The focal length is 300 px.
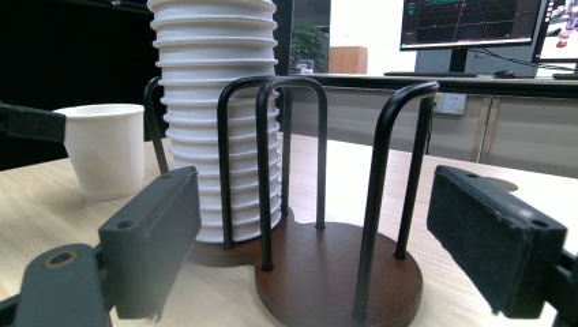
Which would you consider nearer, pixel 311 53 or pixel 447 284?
pixel 447 284

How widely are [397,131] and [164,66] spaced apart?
1.435 meters

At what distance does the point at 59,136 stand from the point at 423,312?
0.983ft

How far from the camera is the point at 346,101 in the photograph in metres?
1.592

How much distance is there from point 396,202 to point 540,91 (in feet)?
3.650

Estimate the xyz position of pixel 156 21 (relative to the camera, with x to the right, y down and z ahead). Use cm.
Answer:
(-8.1, -8.8, 18.1)

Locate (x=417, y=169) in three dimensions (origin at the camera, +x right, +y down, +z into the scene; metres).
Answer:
(0.078, 0.003, 0.176)

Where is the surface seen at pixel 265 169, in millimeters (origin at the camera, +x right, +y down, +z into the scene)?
(-13, 3, 171)

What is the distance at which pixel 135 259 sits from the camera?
6.7cm

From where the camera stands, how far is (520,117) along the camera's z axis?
1.160m

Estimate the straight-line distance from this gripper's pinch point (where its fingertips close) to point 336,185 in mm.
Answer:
255

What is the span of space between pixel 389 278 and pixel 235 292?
0.096 metres

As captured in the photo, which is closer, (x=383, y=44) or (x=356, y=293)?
(x=356, y=293)

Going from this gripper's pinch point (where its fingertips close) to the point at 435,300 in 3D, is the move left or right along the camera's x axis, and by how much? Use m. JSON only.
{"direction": "right", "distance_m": 0.080}

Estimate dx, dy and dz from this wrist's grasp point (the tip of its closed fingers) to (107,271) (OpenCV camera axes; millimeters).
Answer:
(-50, 16, -47)

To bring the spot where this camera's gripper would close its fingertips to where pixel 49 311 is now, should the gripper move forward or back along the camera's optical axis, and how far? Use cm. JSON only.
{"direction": "back", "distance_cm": 6.3}

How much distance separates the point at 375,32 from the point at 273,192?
4540 mm

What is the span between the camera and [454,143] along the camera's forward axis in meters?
1.323

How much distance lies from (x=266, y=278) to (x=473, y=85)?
51.62 inches

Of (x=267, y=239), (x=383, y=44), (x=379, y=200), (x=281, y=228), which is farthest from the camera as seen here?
(x=383, y=44)

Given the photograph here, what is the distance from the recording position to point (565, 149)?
3.606ft

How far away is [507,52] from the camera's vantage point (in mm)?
1445

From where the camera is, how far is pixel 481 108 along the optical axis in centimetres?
122.5

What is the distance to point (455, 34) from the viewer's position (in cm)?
150.0

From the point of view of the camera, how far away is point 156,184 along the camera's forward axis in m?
0.090

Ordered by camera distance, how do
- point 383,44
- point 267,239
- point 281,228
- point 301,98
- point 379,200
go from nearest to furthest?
point 379,200 < point 267,239 < point 281,228 < point 301,98 < point 383,44

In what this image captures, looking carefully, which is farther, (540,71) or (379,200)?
(540,71)
